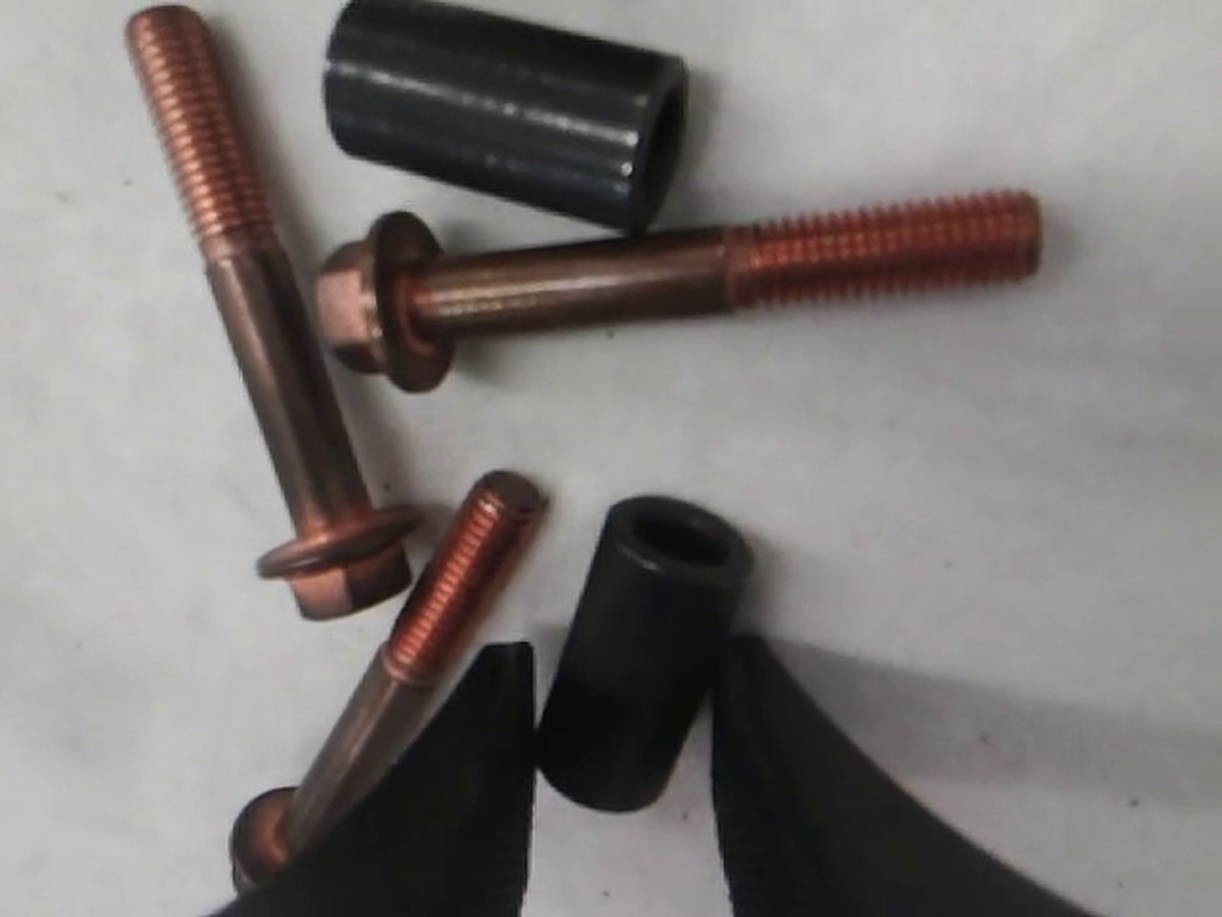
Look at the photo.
How long is the black sleeve physically? No need to be exact.

4 cm.

Grasp planning: width of the black sleeve? No need to be exact.

2 cm.

Estimate the true distance between the bolt @ (432, 621) and the black sleeve @ (644, 640). No need to be exact.

3 cm.

